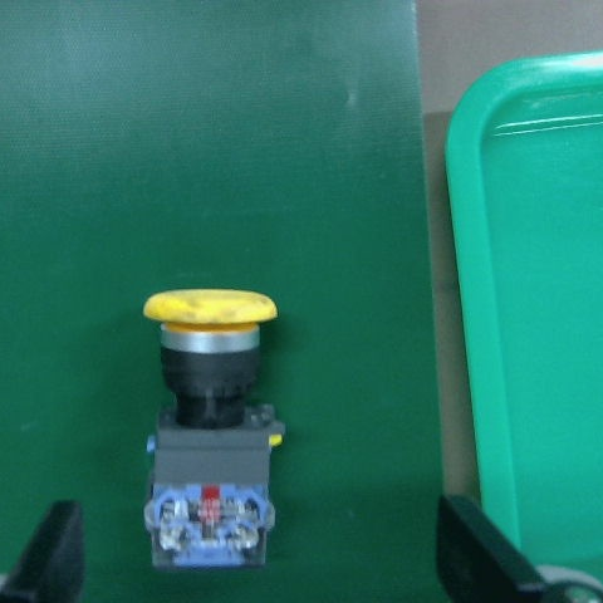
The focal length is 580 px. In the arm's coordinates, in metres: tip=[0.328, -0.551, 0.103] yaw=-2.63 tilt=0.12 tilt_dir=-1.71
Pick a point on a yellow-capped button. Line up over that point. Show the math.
Yellow-capped button: at (209, 416)
Spot straight below the gripper: (255, 510)
Error right in the picture ~ -0.013 m
Error up in the picture ~ 0.027 m
Picture right, in the arm's axes = (cos(yaw), sin(yaw)) = (cos(-2.63), sin(-2.63)) = (-0.872, -0.490)
Picture up, in the arm's axes = (-sin(yaw), cos(yaw)) = (0.490, -0.872)
Move = error right * picture right + error up * picture up = -0.013 * (-0.872, -0.490) + 0.027 * (0.490, -0.872) = (0.025, -0.017) m
Target = tip + move = (0.328, -0.551) + (0.025, -0.017) = (0.353, -0.568) m
Length of the move = sqrt(0.025**2 + (-0.017)**2) = 0.030 m
Already lined up (within 0.02 m)? 0.030 >= 0.02, so no
